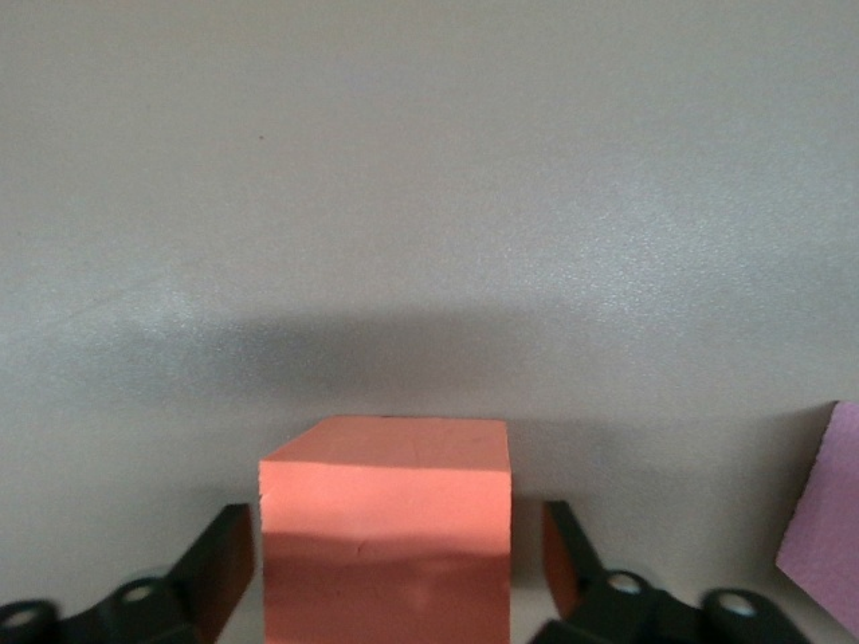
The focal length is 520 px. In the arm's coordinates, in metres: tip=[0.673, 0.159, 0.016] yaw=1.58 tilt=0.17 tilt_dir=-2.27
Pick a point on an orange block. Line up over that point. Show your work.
Orange block: pixel (385, 510)
Going straight down, the gripper lands at: (398, 513)
Offset right in the picture ≈ 0.004 m
Offset up in the picture ≈ 0.016 m
Picture right, in the arm's axes = (cos(yaw), sin(yaw)) = (cos(1.58), sin(1.58)) = (-0.009, 1.000)
Picture up, in the arm's axes = (-sin(yaw), cos(yaw)) = (-1.000, -0.009)
Move = offset right × picture right + offset up × picture up = 0.004 × (-0.009, 1.000) + 0.016 × (-1.000, -0.009) = (-0.016, 0.004) m
Target = tip + move = (0.673, 0.159) + (-0.016, 0.004) = (0.657, 0.163) m
Distance to move = √((-0.016)² + 0.004²) = 0.016 m
Lined up to begin with (within 0.02 m)? 0.016 < 0.02, so yes
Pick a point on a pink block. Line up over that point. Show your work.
Pink block: pixel (819, 556)
Going straight down, the gripper lands at: (398, 513)
Offset right in the picture ≈ 0.126 m
Offset up in the picture ≈ -0.011 m
Picture right, in the arm's axes = (cos(yaw), sin(yaw)) = (cos(1.58), sin(1.58)) = (-0.009, 1.000)
Picture up, in the arm's axes = (-sin(yaw), cos(yaw)) = (-1.000, -0.009)
Move = offset right × picture right + offset up × picture up = 0.126 × (-0.009, 1.000) + (-0.011) × (-1.000, -0.009) = (0.010, 0.126) m
Target = tip + move = (0.673, 0.159) + (0.010, 0.126) = (0.683, 0.285) m
Distance to move = √(0.010² + 0.126²) = 0.126 m
Lined up to begin with (within 0.02 m)? 0.126 ≥ 0.02, so no
